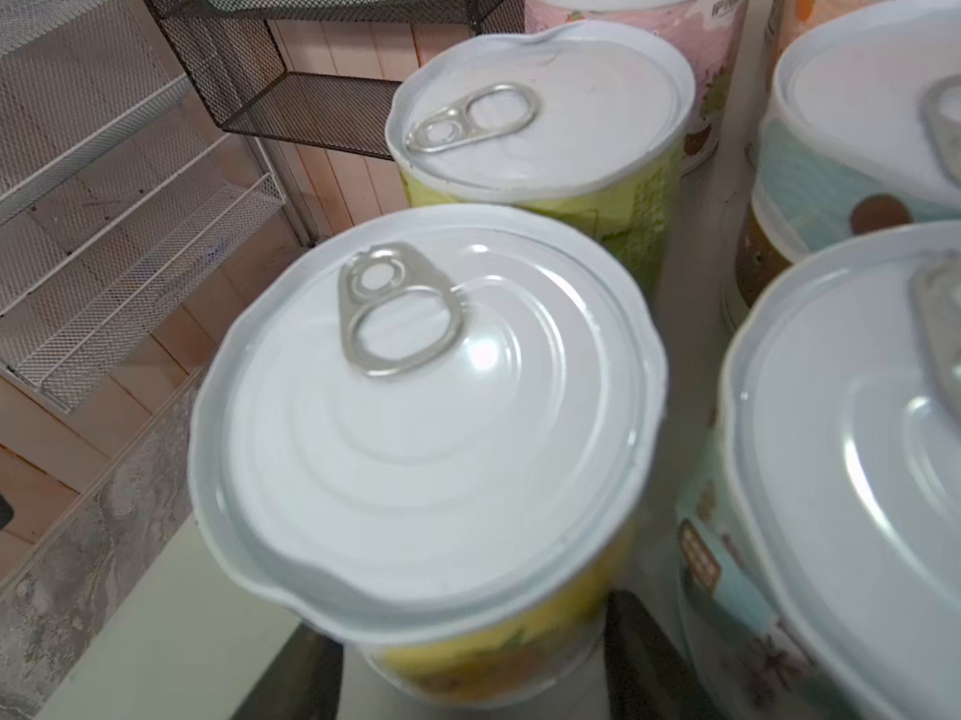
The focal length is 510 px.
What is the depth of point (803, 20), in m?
0.14
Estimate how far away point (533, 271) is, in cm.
8.7
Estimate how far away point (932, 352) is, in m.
0.07
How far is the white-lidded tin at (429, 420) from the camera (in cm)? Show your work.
Physical size ≈ 7.0 cm
Opposite edges: (354, 643), (502, 207)
Size in pixels = √((502 - 354)² + (643 - 207)²) = 460 px
Distance from the camera = focal length · physical size / size in pixels = 510 · 7.0 / 460 = 7.8 cm
